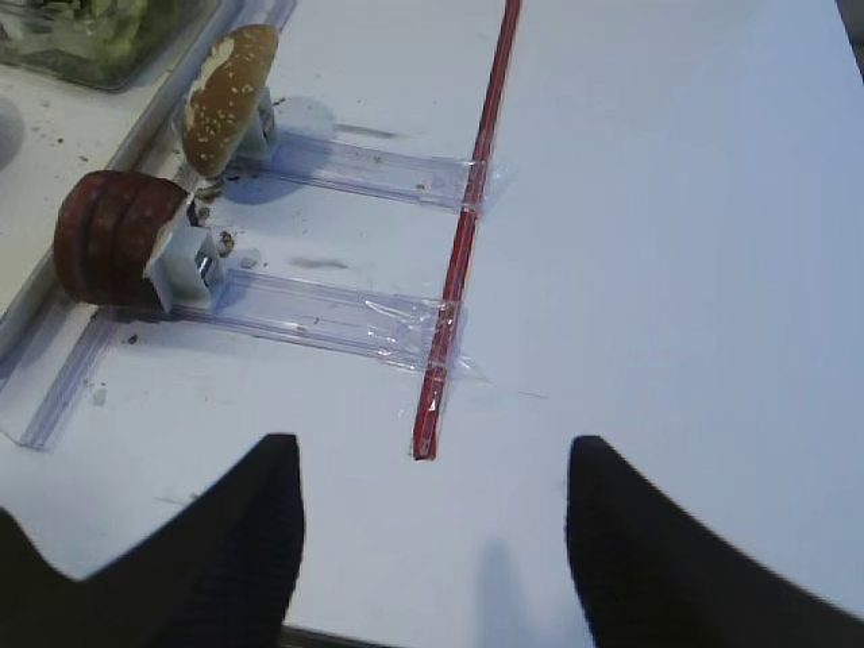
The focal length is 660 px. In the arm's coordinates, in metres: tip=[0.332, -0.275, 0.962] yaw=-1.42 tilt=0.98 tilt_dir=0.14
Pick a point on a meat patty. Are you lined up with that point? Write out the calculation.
Meat patty: pixel (115, 236)
Spot straight below the gripper: (420, 634)
Gap right in the image ≈ -0.137 m
Gap up in the image ≈ 0.148 m
Image right, in the arm's axes = (cos(yaw), sin(yaw)) = (cos(-1.42), sin(-1.42)) = (0.150, -0.989)
Image up, in the arm's axes = (-sin(yaw), cos(yaw)) = (0.989, 0.150)
Move = gap right * image right + gap up * image up = -0.137 * (0.150, -0.989) + 0.148 * (0.989, 0.150) = (0.126, 0.158) m
New position = tip + move = (0.332, -0.275) + (0.126, 0.158) = (0.458, -0.117) m
Length of the move = sqrt(0.126^2 + 0.158^2) = 0.202 m
Lined up (within 0.02 m)? 0.202 >= 0.02, so no
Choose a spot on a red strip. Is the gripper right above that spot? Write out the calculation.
Red strip: pixel (466, 230)
Spot straight below the gripper: (420, 634)
Gap right in the image ≈ 0.024 m
Gap up in the image ≈ 0.210 m
Image right, in the arm's axes = (cos(yaw), sin(yaw)) = (cos(-1.42), sin(-1.42)) = (0.150, -0.989)
Image up, in the arm's axes = (-sin(yaw), cos(yaw)) = (0.989, 0.150)
Move = gap right * image right + gap up * image up = 0.024 * (0.150, -0.989) + 0.210 * (0.989, 0.150) = (0.211, 0.008) m
New position = tip + move = (0.332, -0.275) + (0.211, 0.008) = (0.543, -0.267) m
Length of the move = sqrt(0.211^2 + 0.008^2) = 0.211 m
Lined up (within 0.02 m)? 0.211 >= 0.02, so no
